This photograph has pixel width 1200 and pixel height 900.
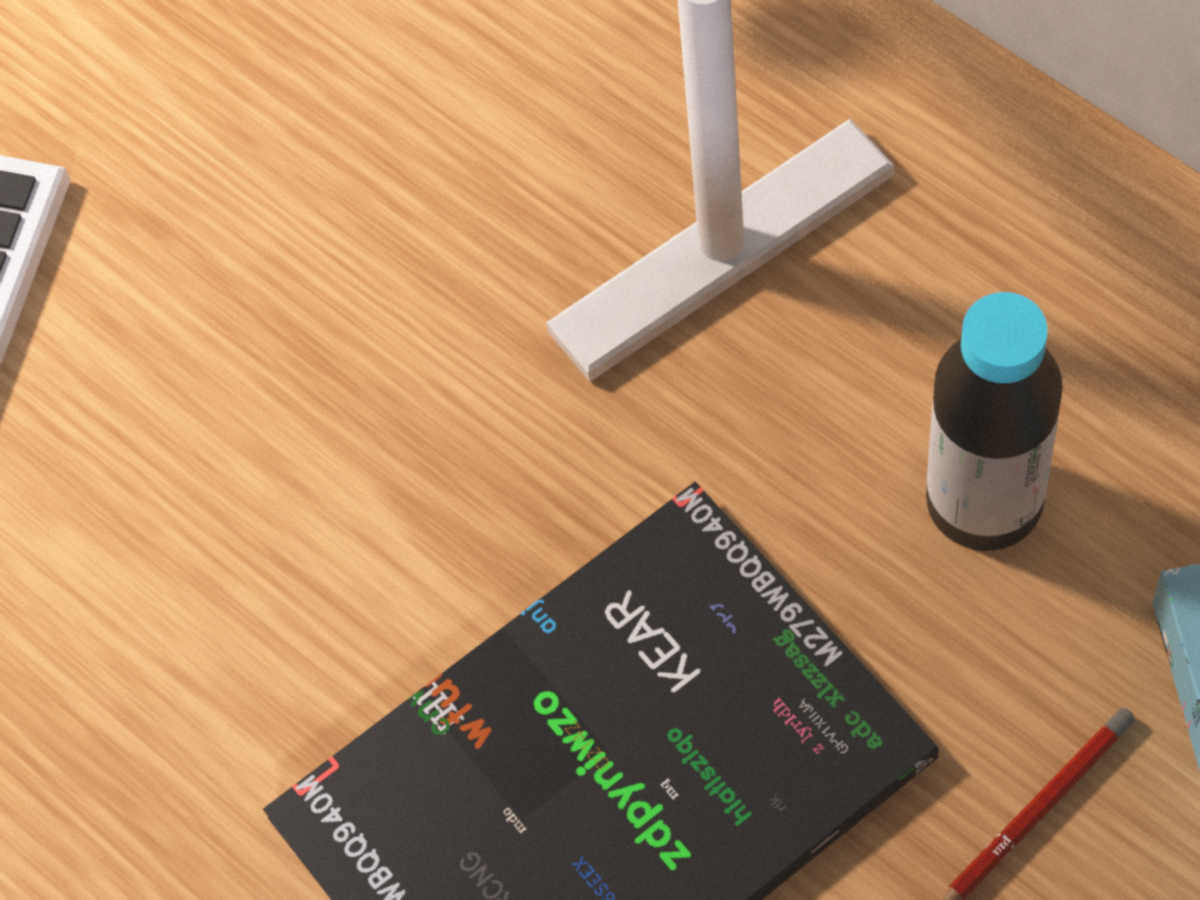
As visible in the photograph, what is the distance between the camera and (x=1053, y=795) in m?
1.06

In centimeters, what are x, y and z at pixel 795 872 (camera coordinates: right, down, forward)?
(7.4, 16.1, 106.3)

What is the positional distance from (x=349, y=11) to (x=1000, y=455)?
0.39 meters

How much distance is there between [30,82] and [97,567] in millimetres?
241

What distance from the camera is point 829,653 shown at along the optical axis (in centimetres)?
108.8

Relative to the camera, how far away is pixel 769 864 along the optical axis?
1053 millimetres

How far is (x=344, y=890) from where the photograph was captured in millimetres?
1061

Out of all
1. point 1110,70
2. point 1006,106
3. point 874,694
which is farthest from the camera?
point 1110,70

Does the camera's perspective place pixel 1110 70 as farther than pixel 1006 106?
Yes

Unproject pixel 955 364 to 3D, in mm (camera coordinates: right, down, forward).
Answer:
(130, -31, 1019)

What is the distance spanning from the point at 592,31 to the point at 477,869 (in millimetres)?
388

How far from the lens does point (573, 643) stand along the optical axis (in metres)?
1.10

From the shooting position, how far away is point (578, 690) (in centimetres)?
108.9

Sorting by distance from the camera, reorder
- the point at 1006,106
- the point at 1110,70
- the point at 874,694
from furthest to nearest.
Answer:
1. the point at 1110,70
2. the point at 1006,106
3. the point at 874,694

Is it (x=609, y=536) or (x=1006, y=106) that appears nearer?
(x=609, y=536)

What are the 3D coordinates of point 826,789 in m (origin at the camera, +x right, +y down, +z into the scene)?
(0.086, 0.129, 1.065)

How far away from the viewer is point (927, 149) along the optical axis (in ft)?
3.93

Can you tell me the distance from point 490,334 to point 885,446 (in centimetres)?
17.3

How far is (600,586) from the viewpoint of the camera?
1108 mm

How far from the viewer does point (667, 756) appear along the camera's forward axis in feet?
3.53

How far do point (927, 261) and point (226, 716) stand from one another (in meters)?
0.35

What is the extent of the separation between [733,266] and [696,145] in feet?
0.29

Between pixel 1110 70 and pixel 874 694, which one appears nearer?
pixel 874 694
